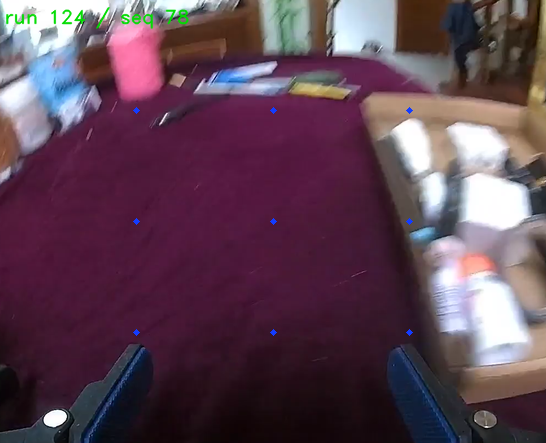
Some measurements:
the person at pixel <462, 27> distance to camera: 226.6 cm.
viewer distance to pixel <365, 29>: 400.0 cm.
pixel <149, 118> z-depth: 43.8 cm.
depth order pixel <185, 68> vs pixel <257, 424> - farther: Pixel <185, 68>.
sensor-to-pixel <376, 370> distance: 15.0 cm.
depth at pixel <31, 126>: 41.0 cm.
